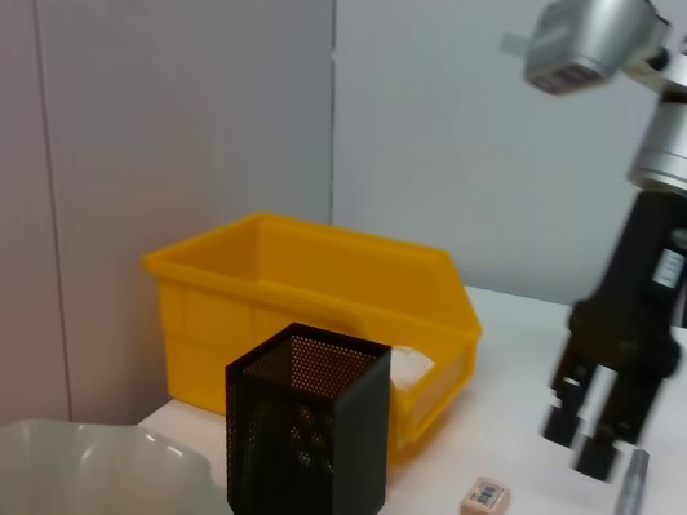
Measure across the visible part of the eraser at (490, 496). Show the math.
Actual size ≈ 2.8 cm
Opposite edges: (465, 496), (509, 496)
Size in pixels = 509 - 465 = 44 px
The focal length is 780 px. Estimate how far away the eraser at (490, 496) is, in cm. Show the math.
Depth = focal length * actual size / size in pixels = 780 * 2.8 / 44 = 49.6 cm
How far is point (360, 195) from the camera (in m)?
0.918
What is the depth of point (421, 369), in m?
0.602
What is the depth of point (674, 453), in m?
0.572
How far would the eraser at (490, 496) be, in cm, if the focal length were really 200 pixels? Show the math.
Depth = focal length * actual size / size in pixels = 200 * 2.8 / 44 = 12.7 cm
